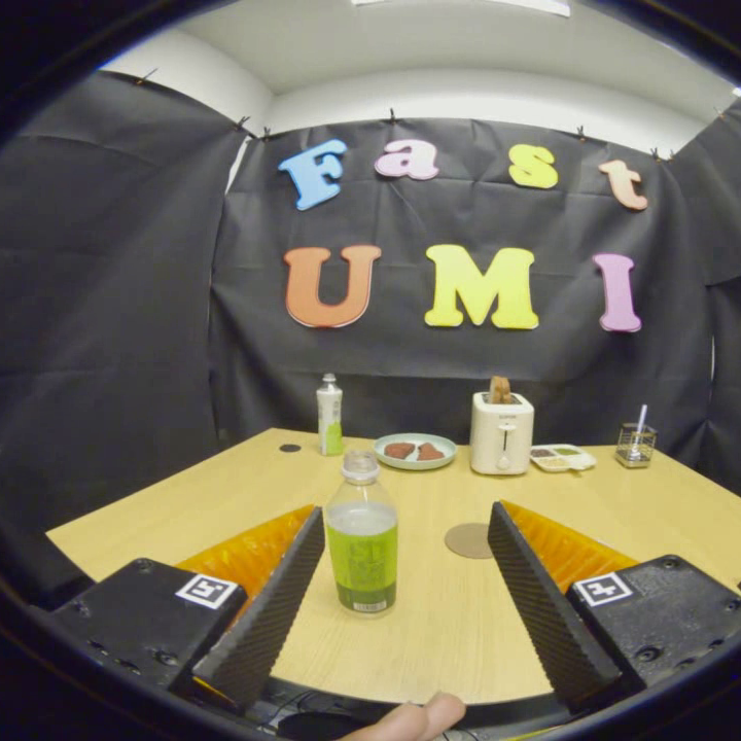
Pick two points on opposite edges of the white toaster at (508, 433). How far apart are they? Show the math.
Physical span ~ 12.8 cm
Edge pixels: (470, 432), (531, 435)
Span in the image = sqrt((531 - 470)**2 + (435 - 432)**2) = 61 px
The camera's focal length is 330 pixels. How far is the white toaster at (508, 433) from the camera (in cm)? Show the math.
Depth = focal length * physical span / span in the image = 330 * 12.8 / 61 = 69.2 cm
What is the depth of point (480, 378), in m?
0.964
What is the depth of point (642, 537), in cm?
33.5
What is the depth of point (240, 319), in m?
0.963
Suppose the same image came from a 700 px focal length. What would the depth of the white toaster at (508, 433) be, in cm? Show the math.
Depth = focal length * physical span / span in the image = 700 * 12.8 / 61 = 146.9 cm
